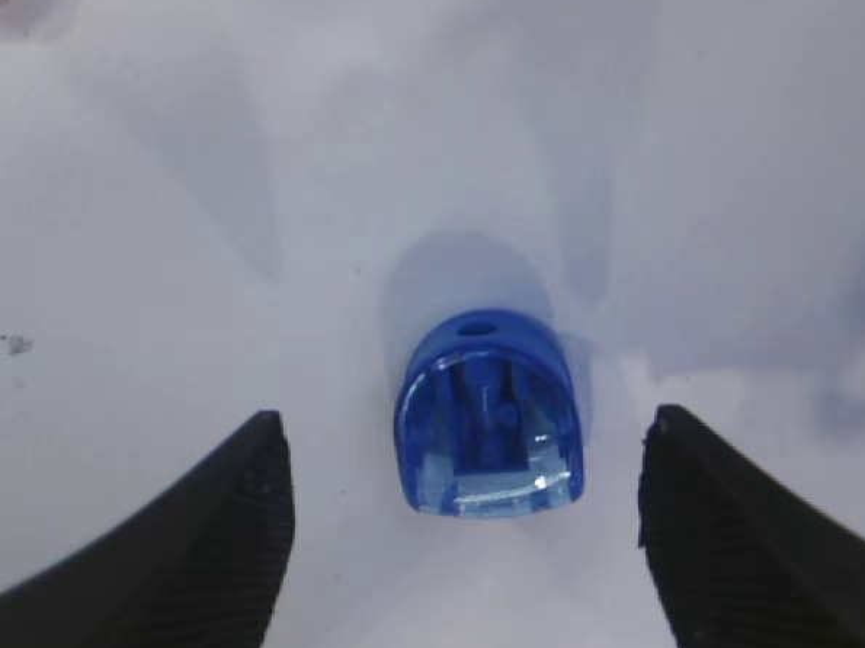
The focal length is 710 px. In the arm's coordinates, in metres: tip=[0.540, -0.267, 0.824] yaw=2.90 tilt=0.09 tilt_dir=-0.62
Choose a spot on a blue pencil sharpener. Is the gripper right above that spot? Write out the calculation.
Blue pencil sharpener: pixel (487, 420)
Spot straight below the gripper: (465, 388)
Offset right in the image ~ 0.004 m
Offset up in the image ~ -0.007 m
Image right, in the arm's axes = (cos(yaw), sin(yaw)) = (cos(2.90), sin(2.90)) = (-0.971, 0.239)
Image up, in the arm's axes = (-sin(yaw), cos(yaw)) = (-0.239, -0.971)
Move = offset right * image right + offset up * image up = 0.004 * (-0.971, 0.239) + (-0.007) * (-0.239, -0.971) = (-0.002, 0.008) m
Target = tip + move = (0.540, -0.267) + (-0.002, 0.008) = (0.538, -0.259) m
Distance to move = sqrt((-0.002)**2 + 0.008**2) = 0.008 m
Lined up (within 0.02 m)? 0.008 < 0.02, so yes
